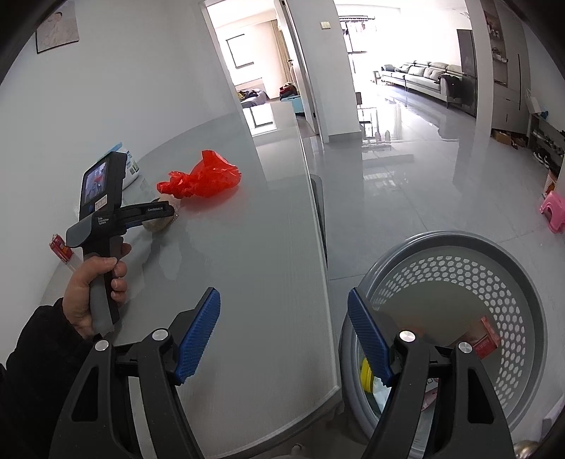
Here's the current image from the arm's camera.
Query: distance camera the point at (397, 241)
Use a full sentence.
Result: Measured from the camera, the point at (397, 241) is 1.096 meters away.
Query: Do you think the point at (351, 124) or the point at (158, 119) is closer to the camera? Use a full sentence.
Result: Between the point at (351, 124) and the point at (158, 119), the one closer to the camera is the point at (158, 119).
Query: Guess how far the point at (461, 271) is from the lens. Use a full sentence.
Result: The distance from the camera to the point at (461, 271) comes out to 0.224 meters.
